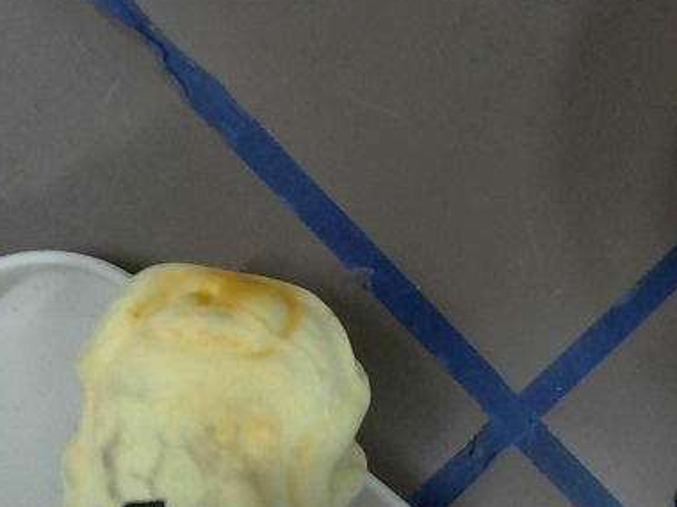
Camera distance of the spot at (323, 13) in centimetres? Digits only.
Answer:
21.3
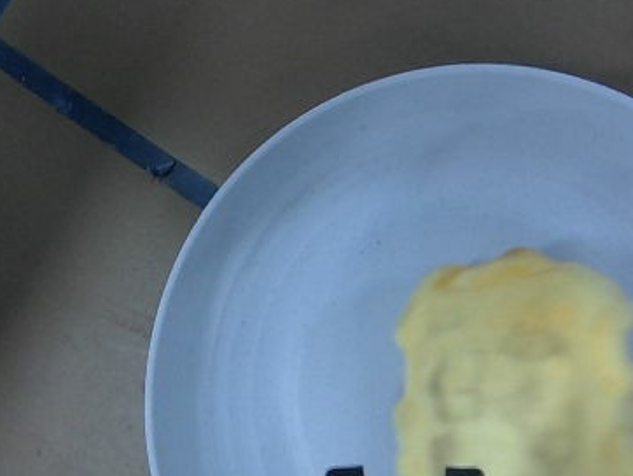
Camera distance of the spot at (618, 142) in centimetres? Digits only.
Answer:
23.8
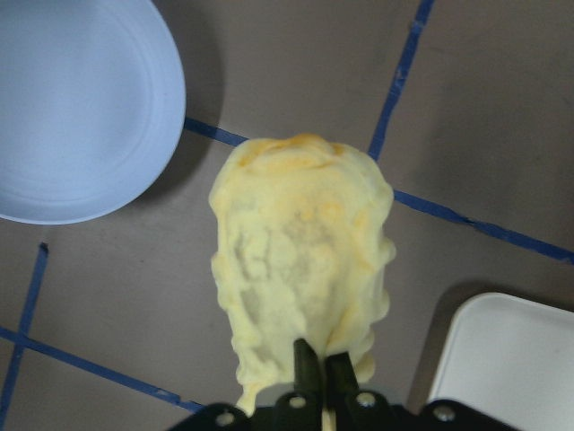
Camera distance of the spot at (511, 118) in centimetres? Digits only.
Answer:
32.9
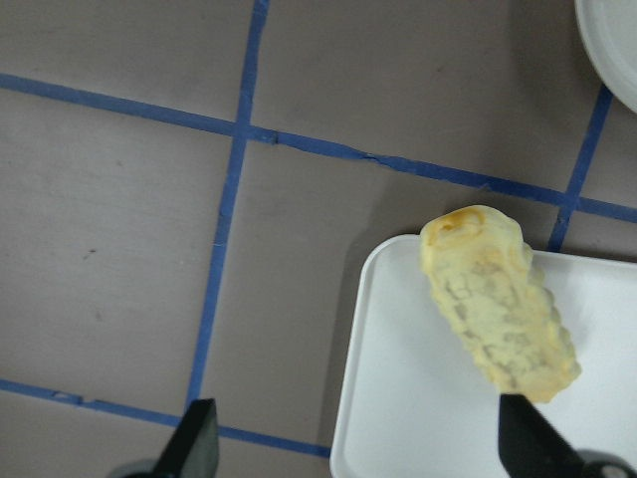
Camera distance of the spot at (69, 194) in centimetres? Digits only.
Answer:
33.3
